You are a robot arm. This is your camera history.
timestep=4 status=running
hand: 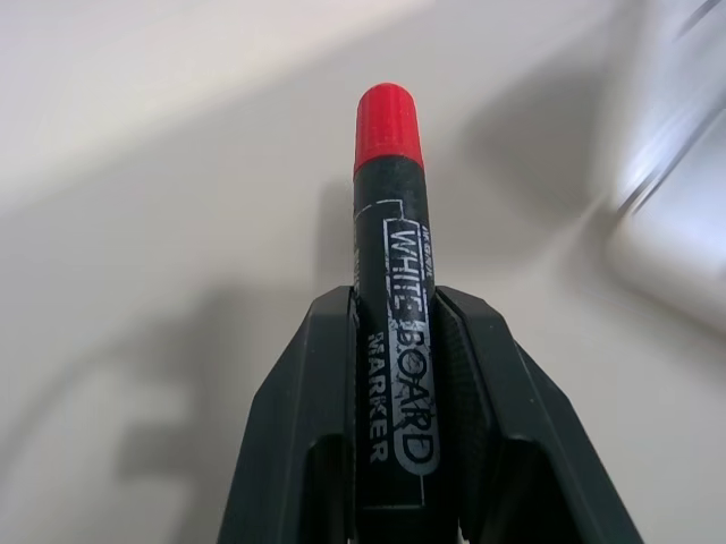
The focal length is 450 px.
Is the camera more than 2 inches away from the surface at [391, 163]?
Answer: yes
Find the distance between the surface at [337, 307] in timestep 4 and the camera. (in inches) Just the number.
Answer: 3.1
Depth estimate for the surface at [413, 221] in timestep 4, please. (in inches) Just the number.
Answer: 3.7
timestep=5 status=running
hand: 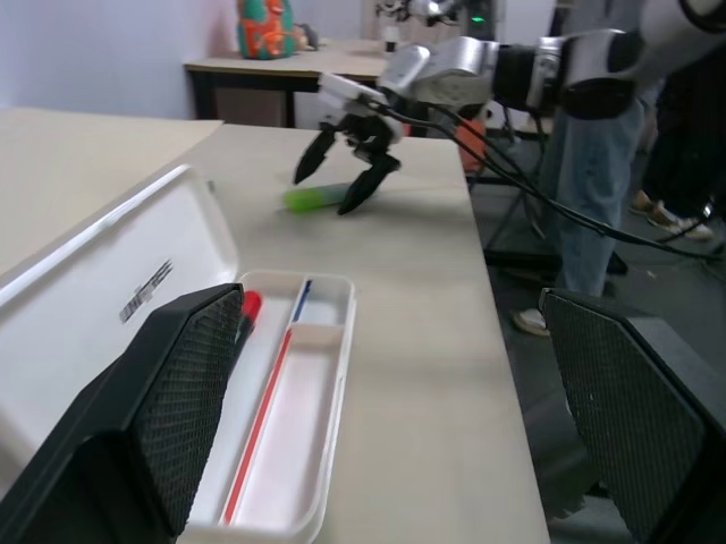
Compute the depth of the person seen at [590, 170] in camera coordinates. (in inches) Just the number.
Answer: 40.5
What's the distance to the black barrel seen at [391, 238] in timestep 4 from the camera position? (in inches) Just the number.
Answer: 3.6
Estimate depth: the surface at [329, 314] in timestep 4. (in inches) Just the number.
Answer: 3.0
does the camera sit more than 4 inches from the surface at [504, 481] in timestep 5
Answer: yes
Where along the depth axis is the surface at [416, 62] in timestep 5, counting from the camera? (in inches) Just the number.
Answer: 17.0
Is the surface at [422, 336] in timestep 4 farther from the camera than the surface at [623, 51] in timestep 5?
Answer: no
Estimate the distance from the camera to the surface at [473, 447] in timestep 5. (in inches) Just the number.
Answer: 9.6
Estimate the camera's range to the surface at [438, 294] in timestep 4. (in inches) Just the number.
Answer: 3.5
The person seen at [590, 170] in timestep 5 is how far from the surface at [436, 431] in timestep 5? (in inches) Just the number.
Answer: 38.5
